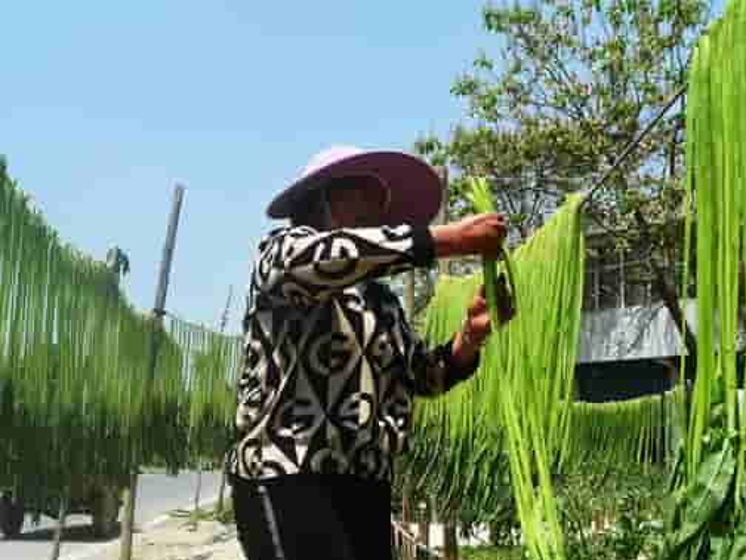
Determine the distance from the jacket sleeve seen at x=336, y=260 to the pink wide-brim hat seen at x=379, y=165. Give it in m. 0.59 m
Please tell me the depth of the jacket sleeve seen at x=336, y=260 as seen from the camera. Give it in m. 3.06 m
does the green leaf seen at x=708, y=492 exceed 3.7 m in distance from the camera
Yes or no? no
